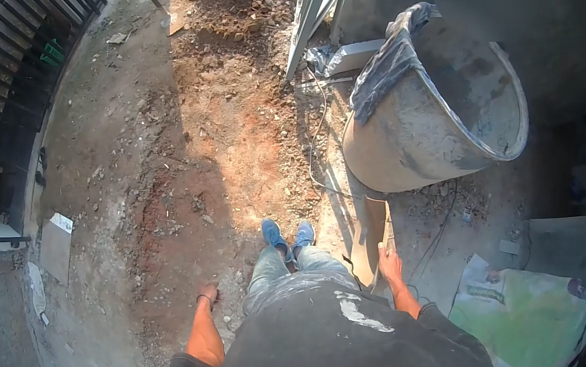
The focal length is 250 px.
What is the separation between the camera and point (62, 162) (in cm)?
125.9

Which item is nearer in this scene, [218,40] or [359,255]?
[359,255]

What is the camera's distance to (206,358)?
34.2 cm

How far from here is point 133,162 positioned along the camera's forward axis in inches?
53.58

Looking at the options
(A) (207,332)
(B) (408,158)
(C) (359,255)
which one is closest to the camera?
(A) (207,332)

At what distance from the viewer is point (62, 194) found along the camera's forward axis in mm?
1240

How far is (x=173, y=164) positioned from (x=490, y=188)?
7.463ft

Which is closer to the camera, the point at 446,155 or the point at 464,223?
the point at 446,155

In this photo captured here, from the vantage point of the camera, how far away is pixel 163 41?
148.4 centimetres

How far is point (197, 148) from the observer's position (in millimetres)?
1527

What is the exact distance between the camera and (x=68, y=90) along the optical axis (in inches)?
50.37

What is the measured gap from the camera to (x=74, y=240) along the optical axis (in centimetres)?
124.7

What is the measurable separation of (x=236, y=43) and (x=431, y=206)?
5.880 ft

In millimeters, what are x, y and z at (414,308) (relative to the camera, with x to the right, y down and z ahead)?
(278, 282, 449)

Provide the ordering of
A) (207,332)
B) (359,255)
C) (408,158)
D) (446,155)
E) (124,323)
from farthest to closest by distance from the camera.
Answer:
(124,323) > (359,255) > (408,158) > (446,155) > (207,332)

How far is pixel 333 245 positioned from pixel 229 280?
0.683 meters

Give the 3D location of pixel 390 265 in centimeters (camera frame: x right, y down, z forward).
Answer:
(27.8, 23.1, 62.4)

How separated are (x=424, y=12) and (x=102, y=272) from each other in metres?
2.211

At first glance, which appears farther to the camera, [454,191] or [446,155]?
[454,191]

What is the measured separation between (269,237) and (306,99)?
90.3 centimetres

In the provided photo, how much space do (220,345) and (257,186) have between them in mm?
1158

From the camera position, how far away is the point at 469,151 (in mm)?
556

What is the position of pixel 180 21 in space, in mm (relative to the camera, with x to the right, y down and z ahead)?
(-881, -1303, 1498)
